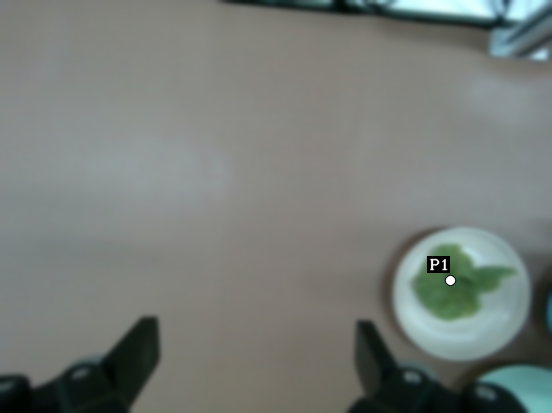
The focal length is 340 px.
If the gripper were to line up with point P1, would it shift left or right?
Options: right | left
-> right
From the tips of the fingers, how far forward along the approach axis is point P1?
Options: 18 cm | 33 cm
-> 33 cm
